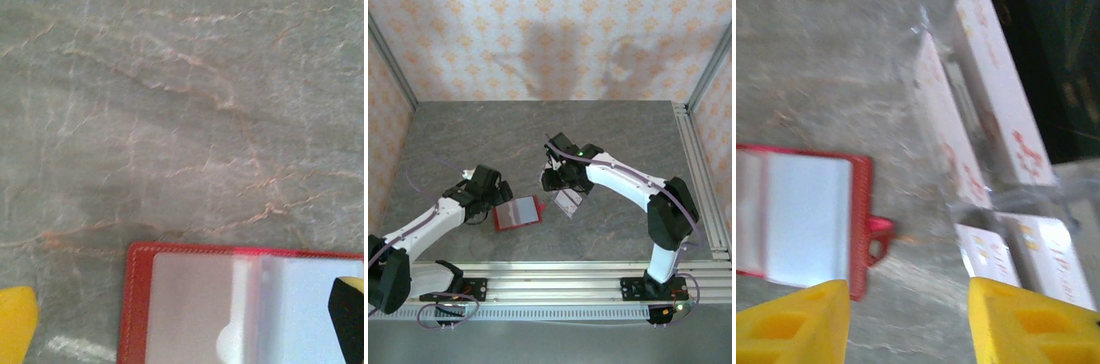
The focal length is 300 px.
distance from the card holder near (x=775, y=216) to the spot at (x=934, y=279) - 0.129 meters.
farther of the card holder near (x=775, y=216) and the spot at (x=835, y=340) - The card holder near (x=775, y=216).
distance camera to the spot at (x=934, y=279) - 0.202 meters.
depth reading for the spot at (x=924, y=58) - 0.150 meters.
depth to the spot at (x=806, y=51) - 0.201 meters.
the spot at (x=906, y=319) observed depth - 0.211 meters.
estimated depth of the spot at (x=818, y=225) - 0.213 meters.
